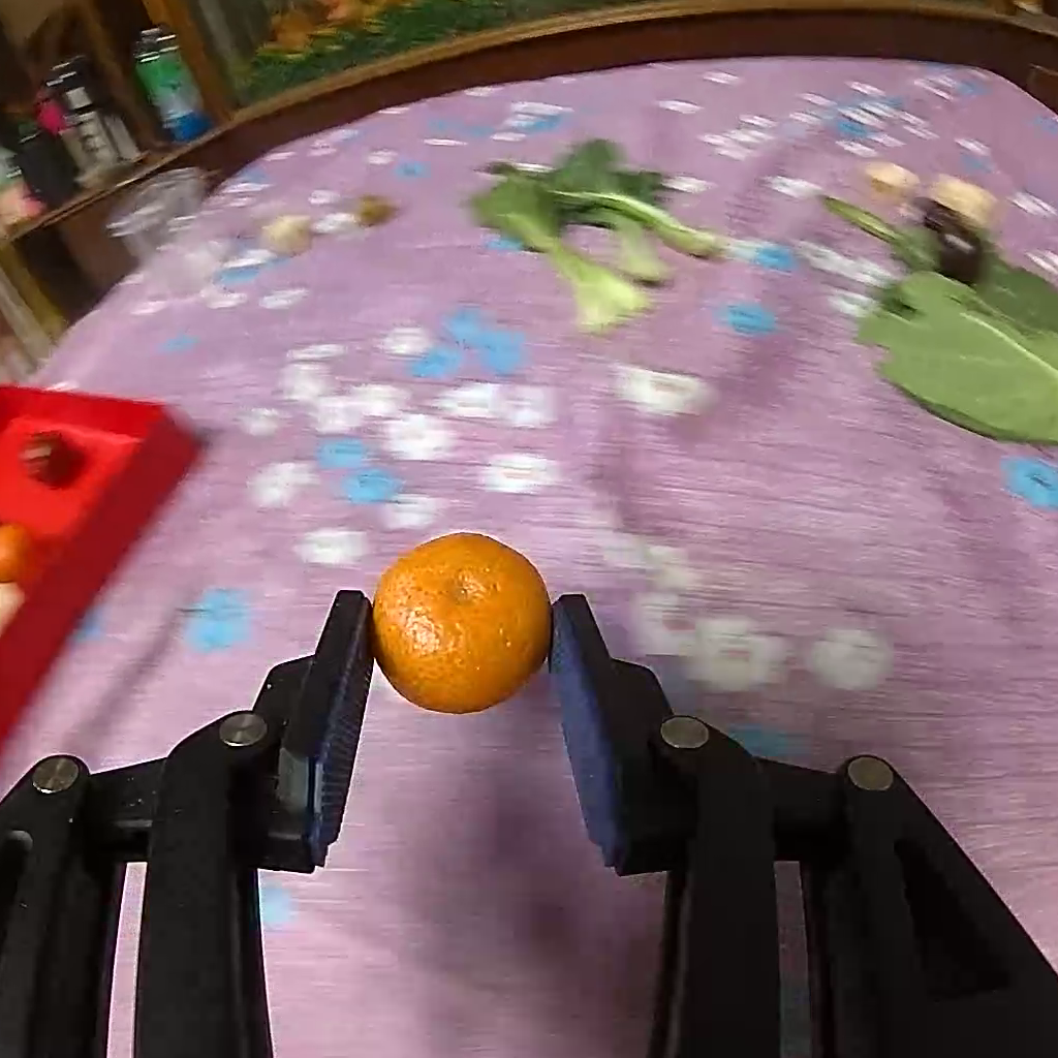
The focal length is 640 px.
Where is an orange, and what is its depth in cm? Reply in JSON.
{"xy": [462, 623], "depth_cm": 10.8}
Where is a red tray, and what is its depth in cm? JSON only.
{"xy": [134, 445], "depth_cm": 25.6}
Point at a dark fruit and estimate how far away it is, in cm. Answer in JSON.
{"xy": [956, 244], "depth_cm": 20.4}
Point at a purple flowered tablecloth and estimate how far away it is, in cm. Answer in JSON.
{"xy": [672, 476], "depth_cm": 19.2}
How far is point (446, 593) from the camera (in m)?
0.11
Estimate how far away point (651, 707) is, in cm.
8.5
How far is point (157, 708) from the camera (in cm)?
19.2
